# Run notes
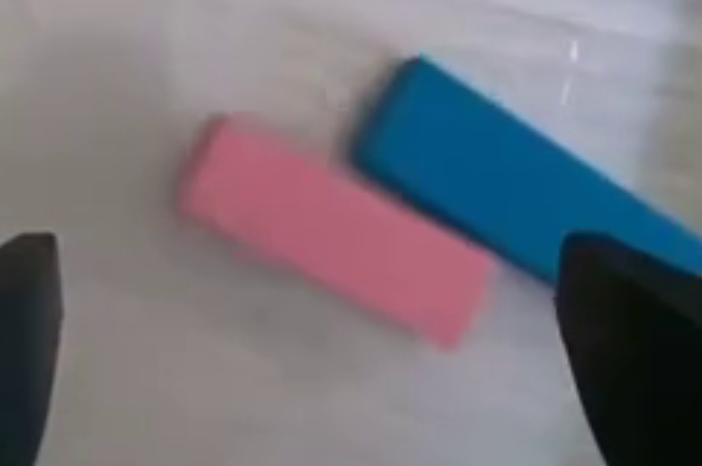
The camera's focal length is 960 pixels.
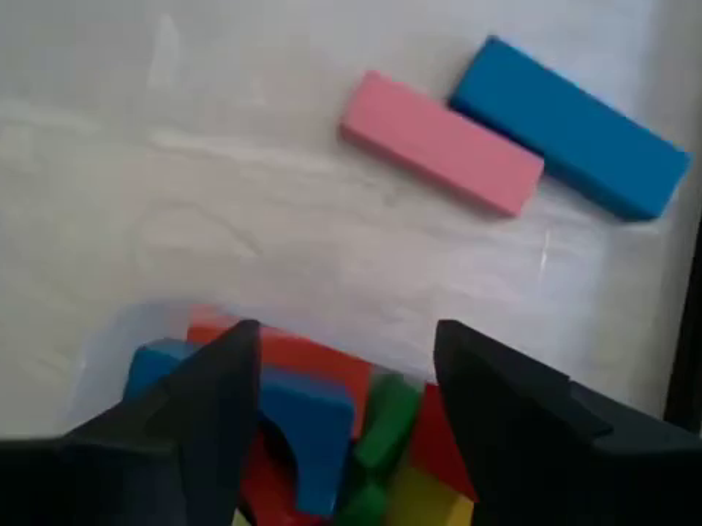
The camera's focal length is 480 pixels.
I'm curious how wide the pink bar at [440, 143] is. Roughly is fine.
About 1 inch.

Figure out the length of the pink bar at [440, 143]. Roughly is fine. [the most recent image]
About 3 inches.

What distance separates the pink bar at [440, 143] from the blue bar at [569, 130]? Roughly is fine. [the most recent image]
About 2 inches.

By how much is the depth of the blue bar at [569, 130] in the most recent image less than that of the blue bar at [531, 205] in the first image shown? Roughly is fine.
2 inches.

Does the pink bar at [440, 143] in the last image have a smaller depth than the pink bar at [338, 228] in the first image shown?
Yes.

